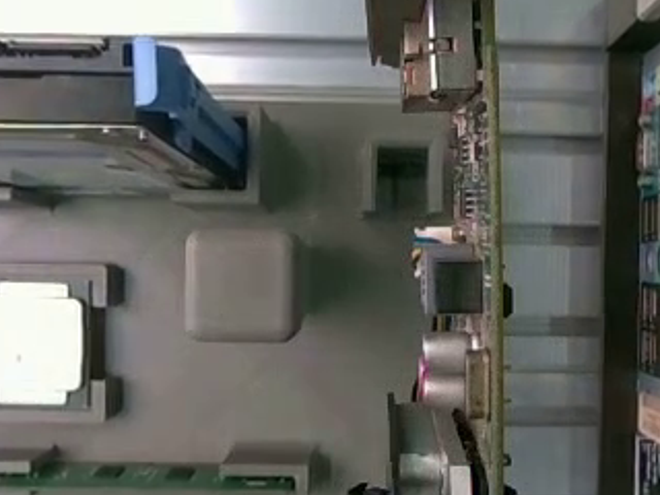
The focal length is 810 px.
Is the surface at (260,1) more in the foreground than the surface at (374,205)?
no
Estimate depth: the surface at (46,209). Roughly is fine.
about 352 mm
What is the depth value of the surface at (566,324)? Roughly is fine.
about 346 mm
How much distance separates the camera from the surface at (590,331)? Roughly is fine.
about 345 mm
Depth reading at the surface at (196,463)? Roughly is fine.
about 347 mm
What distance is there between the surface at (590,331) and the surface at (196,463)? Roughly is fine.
about 178 mm
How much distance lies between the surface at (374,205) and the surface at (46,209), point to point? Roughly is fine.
about 143 mm
